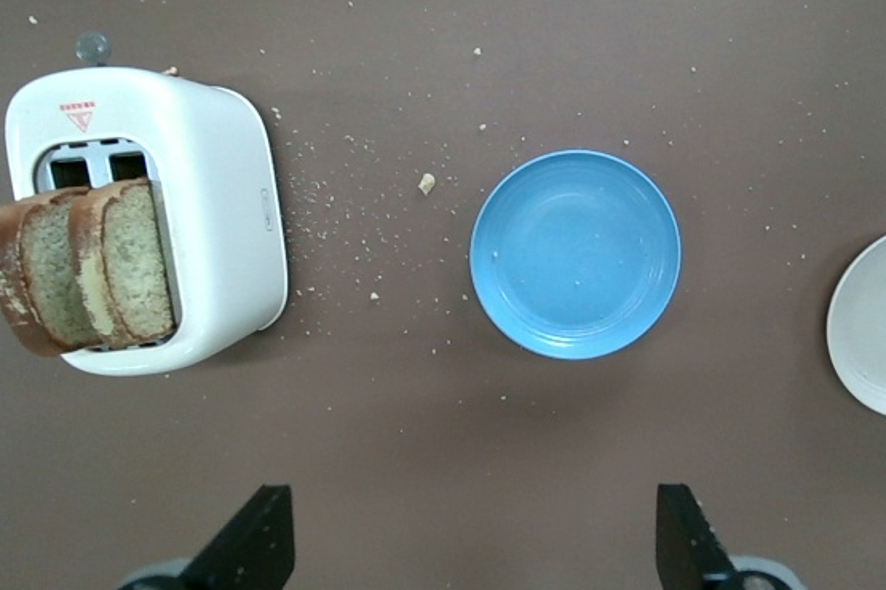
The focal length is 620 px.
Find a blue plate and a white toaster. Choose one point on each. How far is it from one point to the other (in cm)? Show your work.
Blue plate: pixel (577, 241), depth ≈ 59.6 cm
White toaster: pixel (93, 126), depth ≈ 42.5 cm
Offset across the image ≈ 36.0 cm
Depth offset = 59.6 - 42.5 = 17.1 cm
Distance = √(offset across the image² + depth offset²) = √(36.0² + 17.1²) = 39.9 cm
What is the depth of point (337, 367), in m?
0.618
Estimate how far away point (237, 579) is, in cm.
12.0
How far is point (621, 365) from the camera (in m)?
0.620
